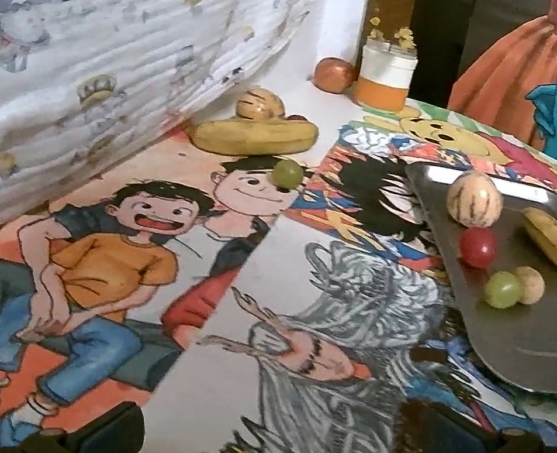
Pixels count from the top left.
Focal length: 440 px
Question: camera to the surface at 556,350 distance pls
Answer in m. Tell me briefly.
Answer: The range from the camera to the surface at 556,350 is 0.235 m.

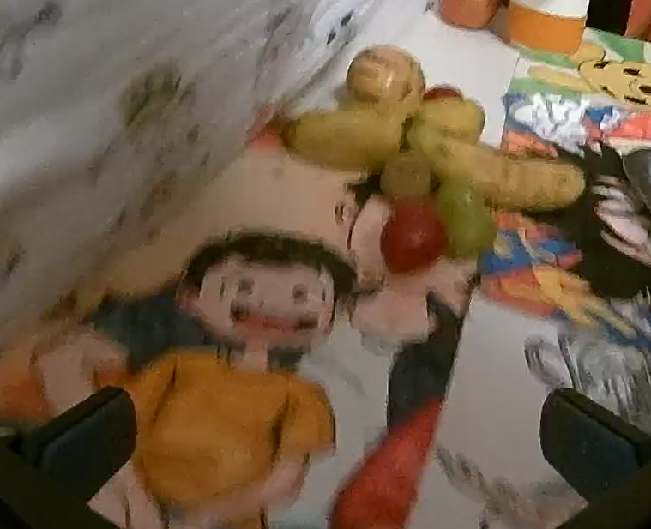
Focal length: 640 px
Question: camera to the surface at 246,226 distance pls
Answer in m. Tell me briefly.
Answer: The range from the camera to the surface at 246,226 is 0.301 m.

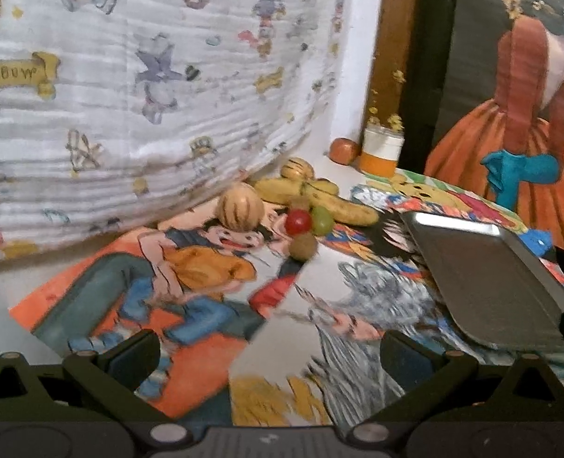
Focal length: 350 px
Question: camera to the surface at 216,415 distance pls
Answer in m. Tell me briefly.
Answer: The range from the camera to the surface at 216,415 is 0.152 m.

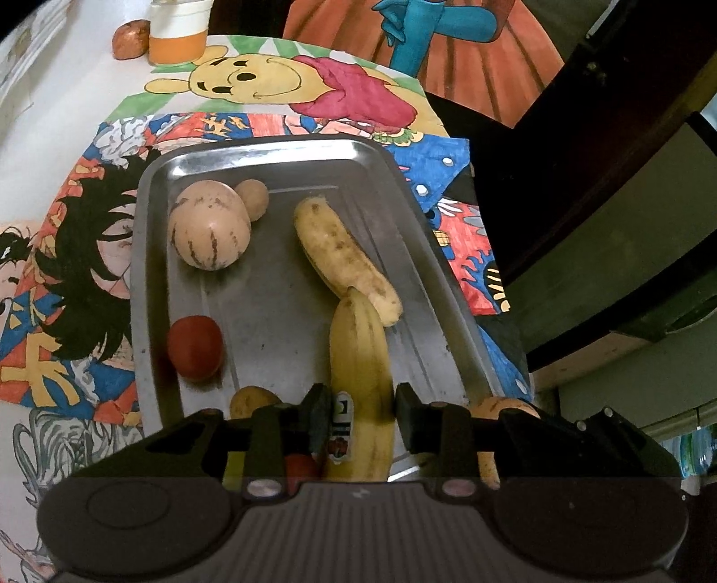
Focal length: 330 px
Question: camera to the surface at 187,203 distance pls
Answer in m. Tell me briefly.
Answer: The range from the camera to the surface at 187,203 is 0.153 m.

